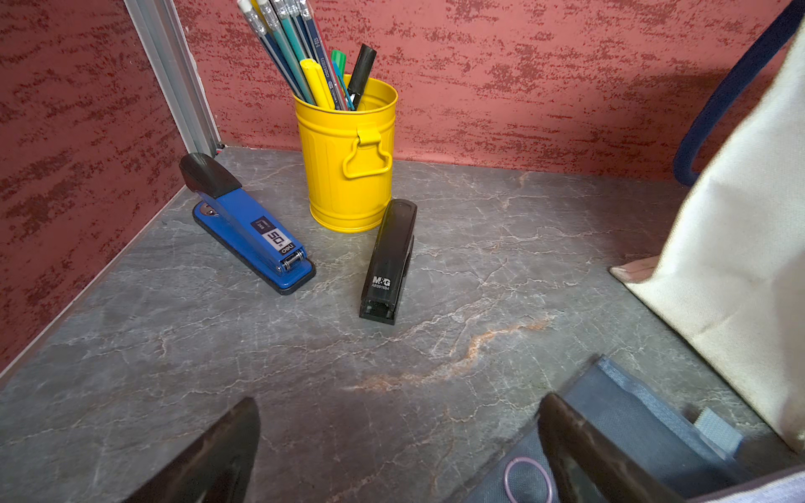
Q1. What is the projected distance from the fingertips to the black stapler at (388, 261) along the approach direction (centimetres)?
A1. 12.9 cm

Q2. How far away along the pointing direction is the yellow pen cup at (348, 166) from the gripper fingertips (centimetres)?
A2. 18.7 cm

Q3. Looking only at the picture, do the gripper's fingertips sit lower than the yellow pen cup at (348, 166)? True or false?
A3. true

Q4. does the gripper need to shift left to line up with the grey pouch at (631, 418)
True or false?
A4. false

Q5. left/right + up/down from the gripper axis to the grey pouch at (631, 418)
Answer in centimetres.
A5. right: 15.8 cm and down: 9.5 cm

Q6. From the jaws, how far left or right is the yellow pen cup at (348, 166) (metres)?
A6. left: 0.044 m

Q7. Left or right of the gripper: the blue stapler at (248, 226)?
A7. left

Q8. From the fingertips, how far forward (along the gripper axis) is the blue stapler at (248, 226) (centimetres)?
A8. 14.7 cm

